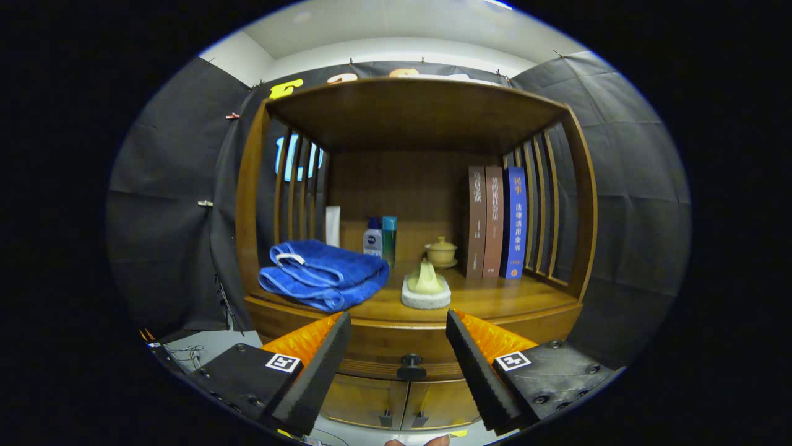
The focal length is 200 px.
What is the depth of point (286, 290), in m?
0.25
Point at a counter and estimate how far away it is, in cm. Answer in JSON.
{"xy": [495, 304], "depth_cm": 26.6}
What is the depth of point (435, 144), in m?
0.50
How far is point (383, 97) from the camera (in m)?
0.26
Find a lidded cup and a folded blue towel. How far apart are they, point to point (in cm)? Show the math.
Lidded cup: pixel (441, 253), depth ≈ 47.8 cm
Folded blue towel: pixel (322, 272), depth ≈ 28.3 cm
Gap across the image ≈ 21.6 cm
Depth gap = 47.8 - 28.3 = 19.5 cm
Total distance = √(gap across the image² + depth gap²) = √(21.6² + 19.5²) = 29.1 cm
